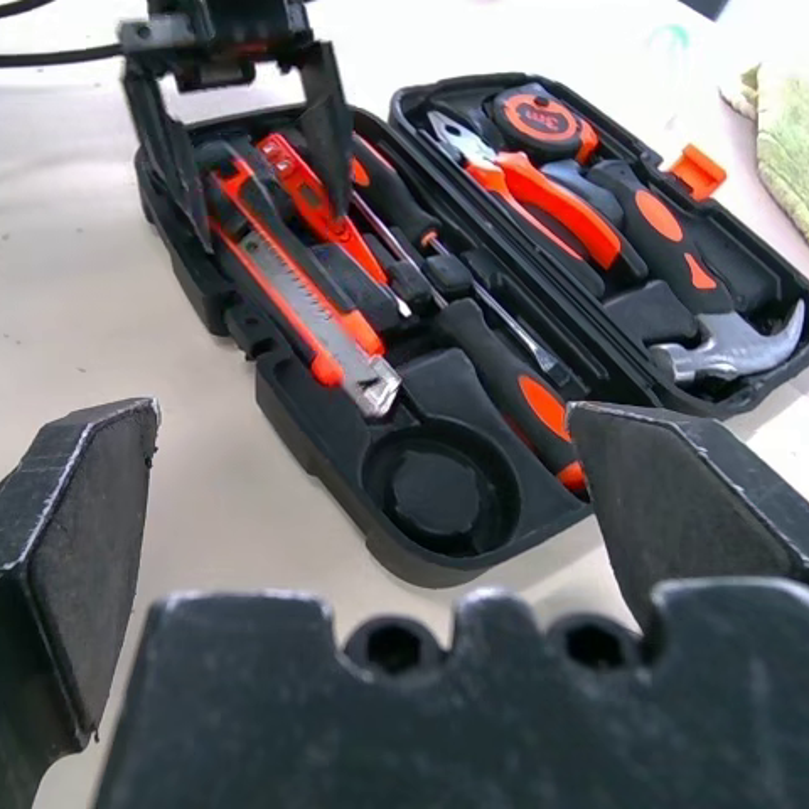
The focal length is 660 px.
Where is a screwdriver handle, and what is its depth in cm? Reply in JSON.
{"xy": [525, 400], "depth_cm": 25.6}
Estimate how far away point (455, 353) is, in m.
0.268
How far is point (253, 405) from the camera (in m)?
0.267
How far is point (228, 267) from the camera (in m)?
0.277
